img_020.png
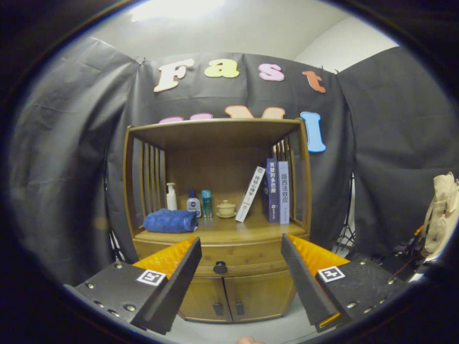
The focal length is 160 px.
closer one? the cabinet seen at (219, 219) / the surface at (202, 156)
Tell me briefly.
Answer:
The cabinet seen at (219, 219), I think.
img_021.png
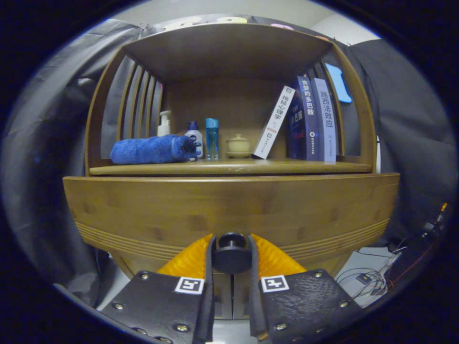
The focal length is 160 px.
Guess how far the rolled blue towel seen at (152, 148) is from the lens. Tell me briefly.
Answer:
25.6 cm from the camera.
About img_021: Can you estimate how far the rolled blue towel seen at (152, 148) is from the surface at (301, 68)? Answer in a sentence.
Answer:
That's roughly 55.4 cm.
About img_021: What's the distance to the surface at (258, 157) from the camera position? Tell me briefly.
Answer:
40.8 cm.
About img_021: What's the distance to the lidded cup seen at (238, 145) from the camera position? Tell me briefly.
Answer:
Depth: 44.7 cm.
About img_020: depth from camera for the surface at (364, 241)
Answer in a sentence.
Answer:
It's 77.3 cm away.
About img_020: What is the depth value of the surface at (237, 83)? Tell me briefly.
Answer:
Around 88.1 cm.
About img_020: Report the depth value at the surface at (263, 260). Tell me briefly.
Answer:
About 37.8 cm.
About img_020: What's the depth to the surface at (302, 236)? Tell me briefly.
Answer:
Somewhere near 39.3 cm.
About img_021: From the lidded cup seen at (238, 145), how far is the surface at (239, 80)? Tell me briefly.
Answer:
Estimated: 34.0 cm.
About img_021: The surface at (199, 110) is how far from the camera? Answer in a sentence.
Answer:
It's about 53.7 cm away.
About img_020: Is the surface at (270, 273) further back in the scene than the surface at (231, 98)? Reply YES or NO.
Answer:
NO
